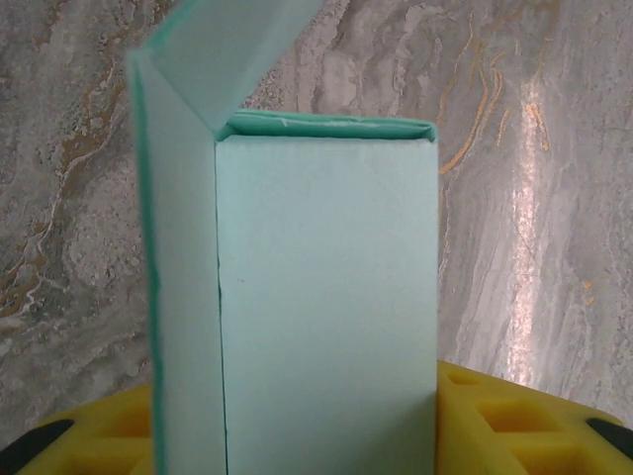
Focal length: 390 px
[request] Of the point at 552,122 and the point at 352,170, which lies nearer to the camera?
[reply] point at 352,170
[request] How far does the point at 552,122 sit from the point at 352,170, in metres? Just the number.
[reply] 0.149
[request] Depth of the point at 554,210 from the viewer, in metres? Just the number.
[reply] 0.177
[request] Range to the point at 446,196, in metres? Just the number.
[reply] 0.177
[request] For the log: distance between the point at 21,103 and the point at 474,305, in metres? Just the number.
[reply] 0.227
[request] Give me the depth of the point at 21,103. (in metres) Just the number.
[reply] 0.174
